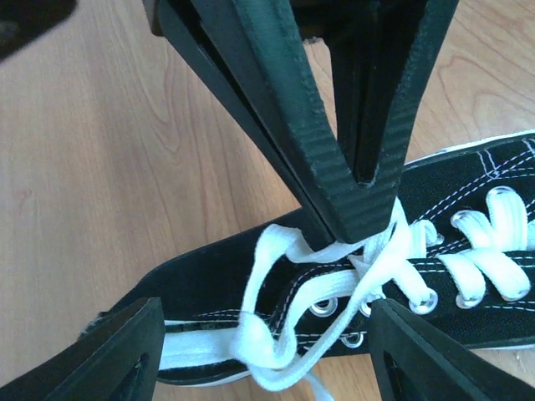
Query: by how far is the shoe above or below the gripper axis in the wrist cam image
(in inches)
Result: up by 0.2
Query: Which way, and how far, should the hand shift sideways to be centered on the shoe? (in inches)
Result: right by 2.8
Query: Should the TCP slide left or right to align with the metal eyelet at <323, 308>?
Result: right
